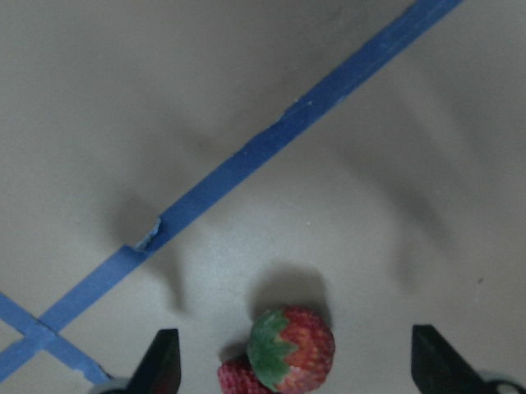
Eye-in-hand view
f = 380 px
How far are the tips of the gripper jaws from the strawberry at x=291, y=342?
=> 0.025 metres
